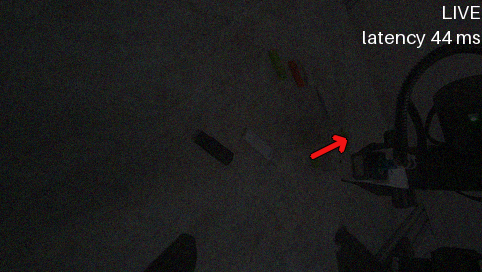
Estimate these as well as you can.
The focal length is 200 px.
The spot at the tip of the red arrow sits 0.40 meters from the gripper's fingertips.
